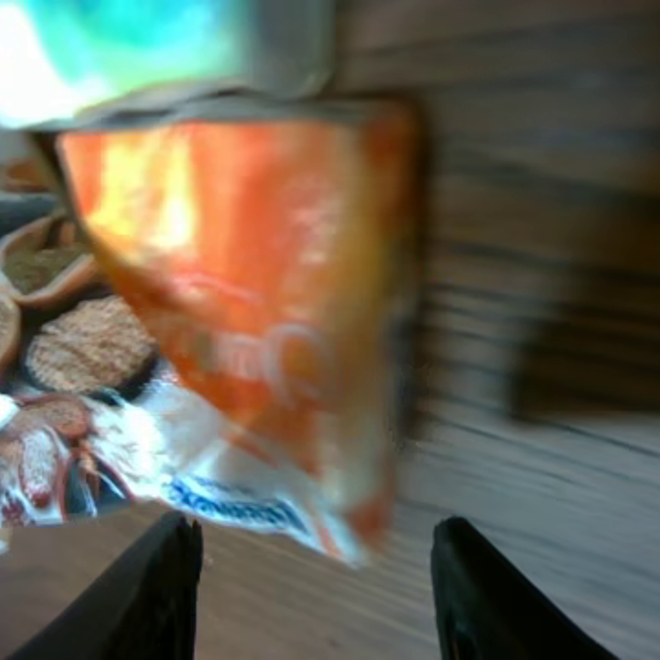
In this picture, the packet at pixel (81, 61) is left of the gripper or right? left
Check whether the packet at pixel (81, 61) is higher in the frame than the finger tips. yes
